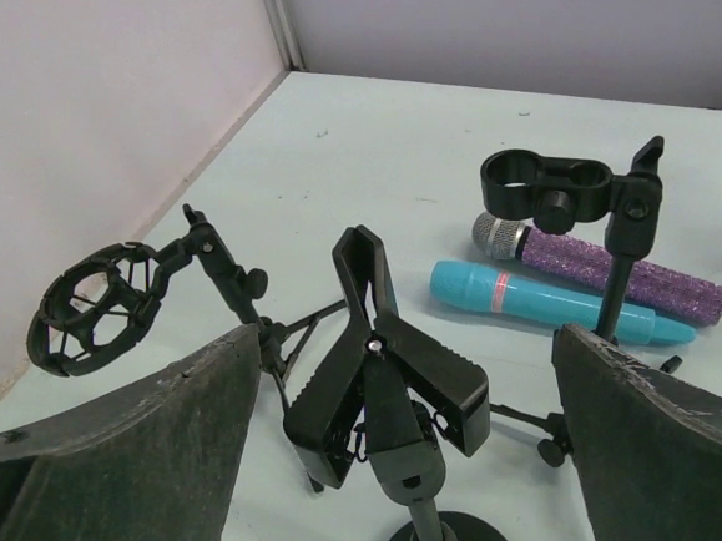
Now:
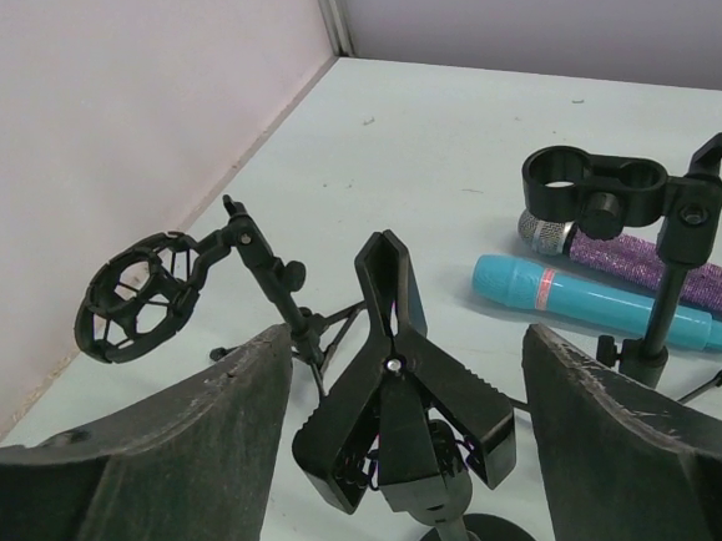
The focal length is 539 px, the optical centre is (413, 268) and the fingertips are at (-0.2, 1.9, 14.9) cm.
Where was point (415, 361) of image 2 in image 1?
[394, 340]
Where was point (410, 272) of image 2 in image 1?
[385, 262]
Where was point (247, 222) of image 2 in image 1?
[208, 230]
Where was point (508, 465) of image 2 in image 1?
[482, 434]
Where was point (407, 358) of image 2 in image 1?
[386, 338]
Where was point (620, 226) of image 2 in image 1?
[572, 221]
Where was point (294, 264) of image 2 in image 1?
[256, 272]
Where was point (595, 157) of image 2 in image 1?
[547, 159]
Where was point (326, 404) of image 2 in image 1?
[313, 383]
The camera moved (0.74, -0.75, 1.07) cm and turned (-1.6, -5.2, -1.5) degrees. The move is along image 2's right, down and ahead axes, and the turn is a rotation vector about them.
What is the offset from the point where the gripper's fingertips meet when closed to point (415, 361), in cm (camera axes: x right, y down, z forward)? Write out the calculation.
Same point in image 1: (394, 340)
Lens distortion: small
With the camera's turn undone = (394, 340) rotated by (1.6, 5.2, 1.5) degrees = (441, 325)
Disparity in y = 325 - 361 = -36 px
Pixels from centre = 325 - 268 = 57 px
Depth = (focal length · move down - pixels from centre · move ahead) / disparity = (539 · (-0.75) - 57 · 1.07) / (-36) = (-404.25 - 60.99) / (-36) = -465.24 / (-36) = 12.9 cm
Right of the camera = (x - centre x) · depth / focal length = (415 - 413) · 12.9 / 539 = 0.0 cm
Down from the camera = (y - centre y) · depth / focal length = (361 - 268) · 12.9 / 539 = 2.2 cm
From the fingertips = (right, down, depth) - fingertips = (0.0, 2.2, 12.9) - (-0.2, 1.9, 14.9) = (0.2, 0.3, -2.0) cm
Between the fingers? maybe
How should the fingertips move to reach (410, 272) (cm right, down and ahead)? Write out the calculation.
Same point in image 1: (385, 262)
Lens distortion: small
With the camera's turn undone = (385, 262) rotated by (1.6, 5.2, 1.5) degrees = (434, 247)
Disparity in y = 247 - 272 = -25 px
Pixels from centre = 247 - 268 = -21 px
Depth = (focal length · move down - pixels from centre · move ahead) / disparity = (539 · (-0.75) - (-21) · 1.07) / (-25) = (-404.25 - (-22.47)) / (-25) = -381.78 / (-25) = 15.3 cm
Right of the camera = (x - centre x) · depth / focal length = (410 - 413) · 15.3 / 539 = -0.1 cm
Down from the camera = (y - centre y) · depth / focal length = (272 - 268) · 15.3 / 539 = 0.1 cm
From the fingertips = (right, down, depth) - fingertips = (-0.1, 0.1, 15.3) - (-0.2, 1.9, 14.9) = (0.1, -1.8, 0.4) cm
Between the fingers? no
